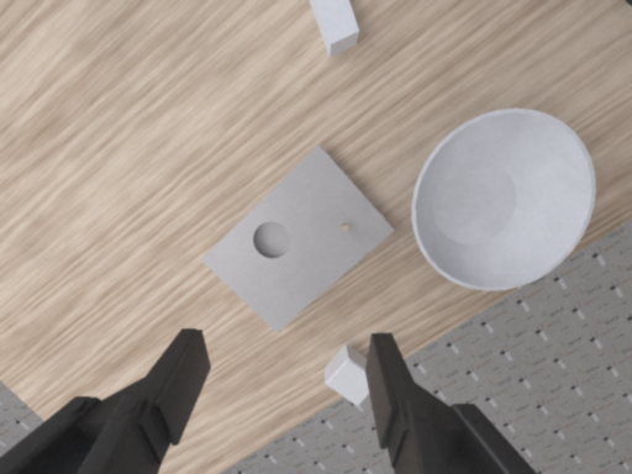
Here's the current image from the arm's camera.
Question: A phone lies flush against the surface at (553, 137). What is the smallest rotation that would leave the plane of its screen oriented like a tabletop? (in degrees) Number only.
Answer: 62

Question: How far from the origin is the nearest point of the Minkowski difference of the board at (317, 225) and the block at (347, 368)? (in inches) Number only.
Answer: 2.4

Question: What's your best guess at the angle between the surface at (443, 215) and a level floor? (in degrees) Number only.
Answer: 1

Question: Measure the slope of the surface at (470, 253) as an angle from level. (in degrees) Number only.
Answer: 39

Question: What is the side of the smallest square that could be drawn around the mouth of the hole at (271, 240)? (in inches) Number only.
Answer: 1.3

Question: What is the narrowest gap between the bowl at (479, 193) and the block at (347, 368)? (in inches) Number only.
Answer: 4.5

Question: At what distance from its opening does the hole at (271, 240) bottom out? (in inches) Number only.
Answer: 0.4

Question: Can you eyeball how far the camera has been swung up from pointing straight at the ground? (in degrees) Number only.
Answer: 10

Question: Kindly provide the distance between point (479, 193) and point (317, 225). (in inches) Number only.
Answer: 5.8

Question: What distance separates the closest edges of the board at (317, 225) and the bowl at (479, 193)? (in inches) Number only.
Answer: 0.7

